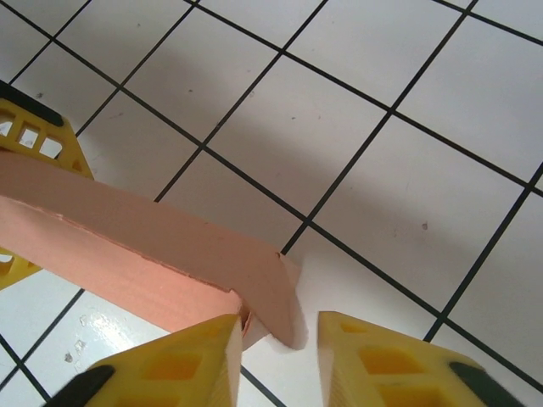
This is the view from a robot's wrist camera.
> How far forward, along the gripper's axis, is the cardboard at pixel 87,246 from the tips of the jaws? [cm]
The cardboard at pixel 87,246: 3.9 centimetres.
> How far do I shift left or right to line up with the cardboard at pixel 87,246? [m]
My estimate is 0.072 metres to the left.
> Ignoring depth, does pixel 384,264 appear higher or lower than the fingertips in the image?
Pixel 384,264 is higher in the image.
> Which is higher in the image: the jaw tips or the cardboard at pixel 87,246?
In the image, the cardboard at pixel 87,246 appears higher than the jaw tips.
